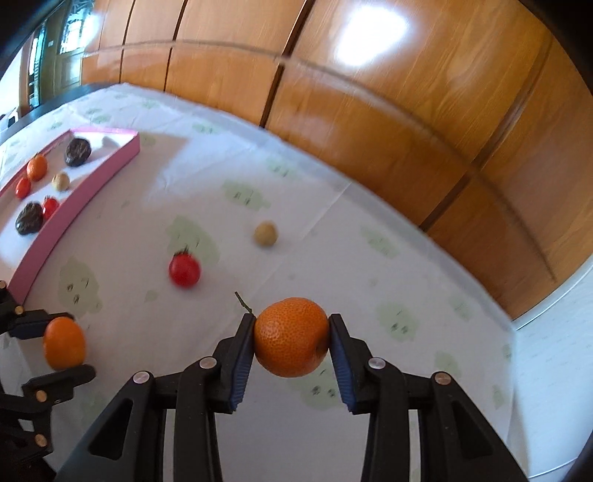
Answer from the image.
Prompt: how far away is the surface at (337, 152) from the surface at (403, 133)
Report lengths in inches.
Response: 5.2 in

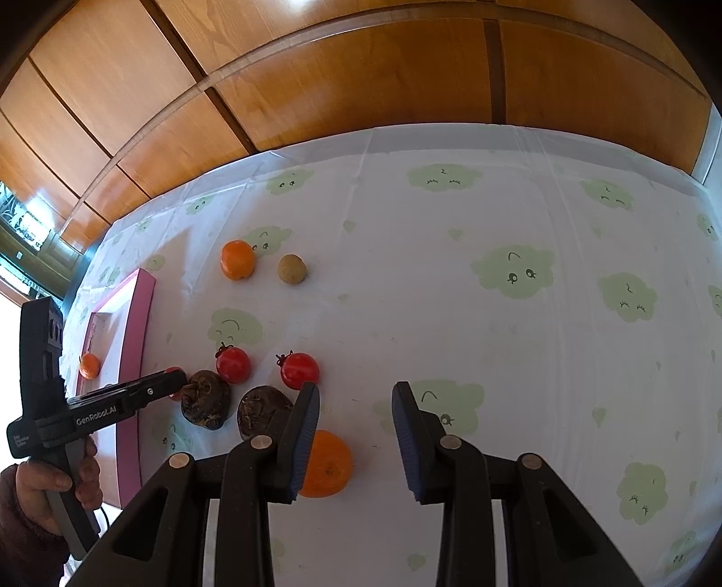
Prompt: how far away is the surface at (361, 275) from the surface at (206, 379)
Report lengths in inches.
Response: 5.9 in

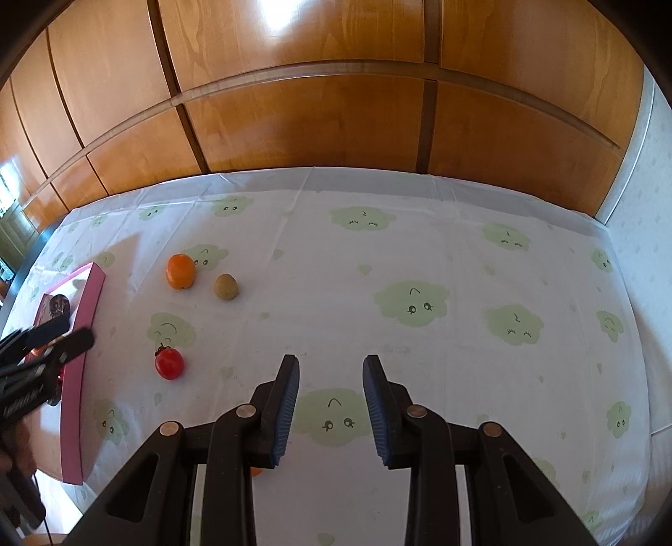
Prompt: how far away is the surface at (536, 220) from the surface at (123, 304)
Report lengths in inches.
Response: 22.6 in

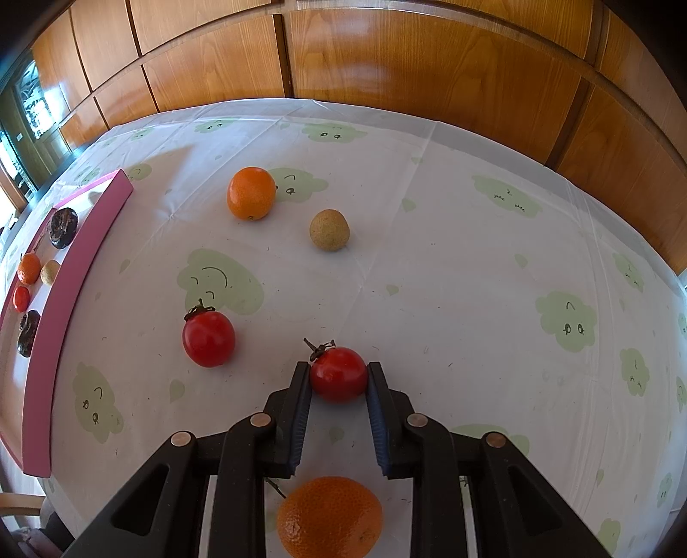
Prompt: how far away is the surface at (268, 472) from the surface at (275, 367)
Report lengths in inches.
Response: 2.6 in

